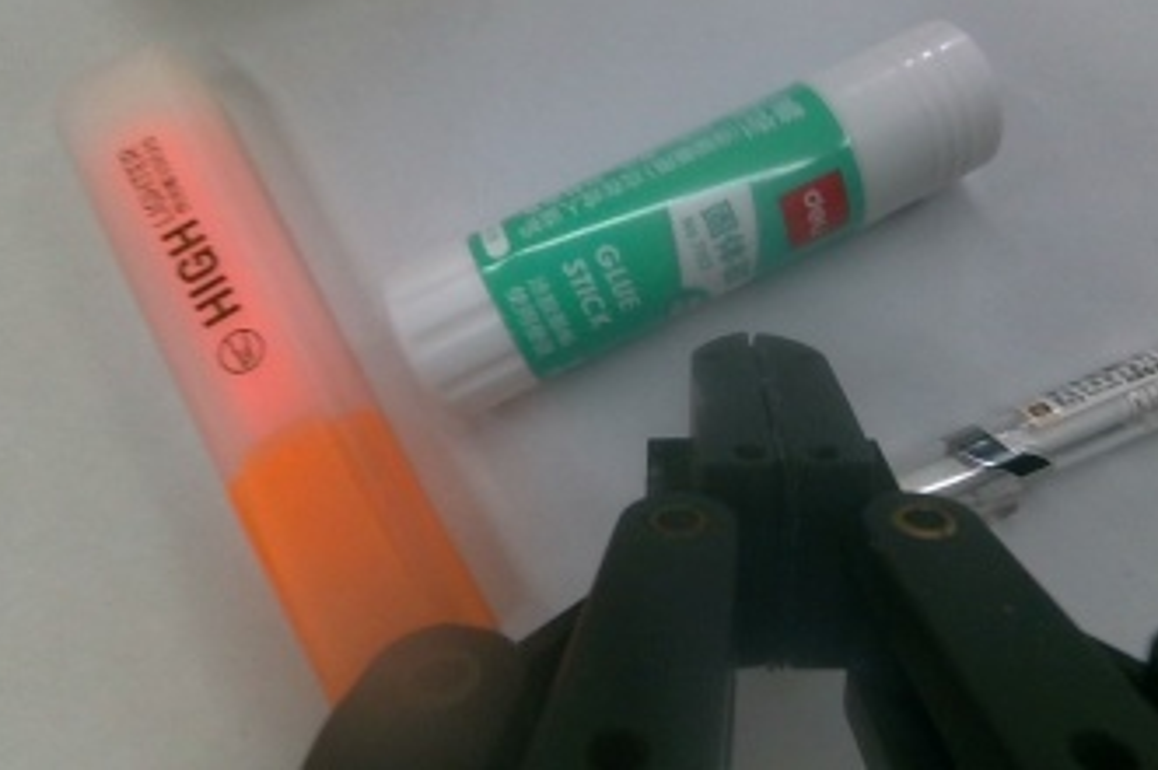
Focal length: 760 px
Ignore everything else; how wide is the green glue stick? About 23 mm
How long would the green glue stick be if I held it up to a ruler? About 94 mm
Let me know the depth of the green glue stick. About 108 mm
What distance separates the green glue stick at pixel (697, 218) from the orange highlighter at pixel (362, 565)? About 68 mm
